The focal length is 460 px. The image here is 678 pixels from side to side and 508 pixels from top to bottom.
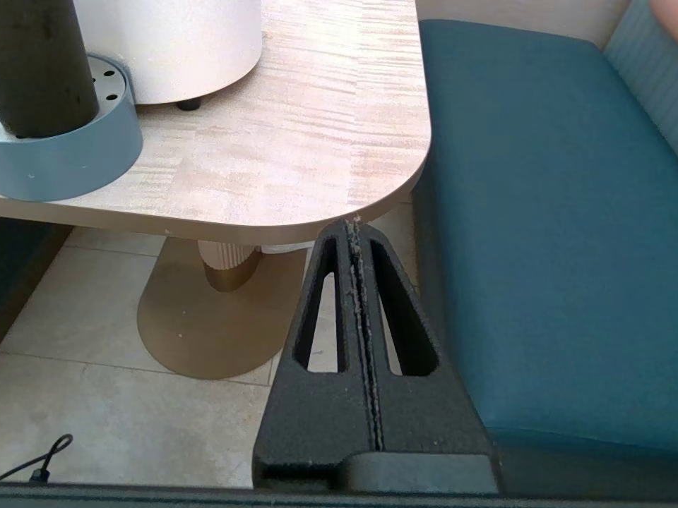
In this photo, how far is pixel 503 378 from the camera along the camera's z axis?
608 millimetres

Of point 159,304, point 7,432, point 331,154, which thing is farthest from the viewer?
point 159,304

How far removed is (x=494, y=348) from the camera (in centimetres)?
63.6

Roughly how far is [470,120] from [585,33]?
82.0cm

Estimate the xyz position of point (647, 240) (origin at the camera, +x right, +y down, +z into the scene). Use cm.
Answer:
(53.3, -2.2, 81.9)

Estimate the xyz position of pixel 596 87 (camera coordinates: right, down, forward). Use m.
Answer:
(0.650, -0.424, 1.194)

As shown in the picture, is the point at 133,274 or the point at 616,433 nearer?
the point at 616,433

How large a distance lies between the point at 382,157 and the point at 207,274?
2.811 feet

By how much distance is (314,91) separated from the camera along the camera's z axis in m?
0.436

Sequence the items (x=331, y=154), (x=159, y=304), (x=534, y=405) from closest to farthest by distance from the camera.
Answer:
(x=331, y=154) < (x=534, y=405) < (x=159, y=304)

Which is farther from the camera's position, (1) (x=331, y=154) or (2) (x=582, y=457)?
(2) (x=582, y=457)

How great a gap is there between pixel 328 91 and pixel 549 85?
3.114 ft

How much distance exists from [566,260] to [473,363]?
0.269 m

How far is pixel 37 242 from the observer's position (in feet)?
3.429

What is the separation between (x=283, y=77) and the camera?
44.8cm

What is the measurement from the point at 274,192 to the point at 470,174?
648 mm

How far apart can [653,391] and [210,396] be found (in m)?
0.777

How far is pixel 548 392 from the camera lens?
23.72 inches

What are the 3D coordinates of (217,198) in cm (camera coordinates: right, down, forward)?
(-9.1, -4.1, 33.0)

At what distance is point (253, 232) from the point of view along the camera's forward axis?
316 mm

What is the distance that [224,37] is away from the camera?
37.2 cm

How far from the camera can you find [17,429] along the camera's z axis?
870mm
